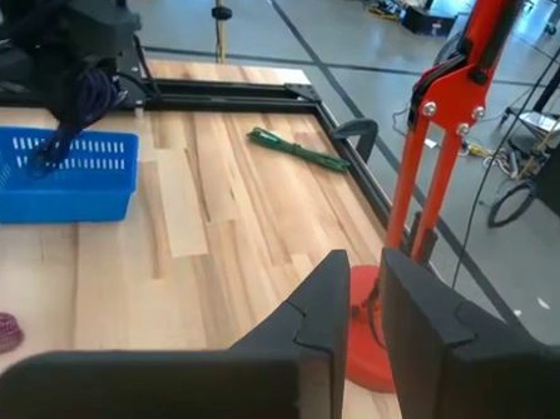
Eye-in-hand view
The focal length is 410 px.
**Would the gripper have to move left or right to meet the blue basket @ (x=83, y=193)? Tell me briefly.**
Left.

**How far must the end effector move forward until its tips are level with the blue basket? Roughly is fine. Tell me briefly.**
Around 294 mm to go.

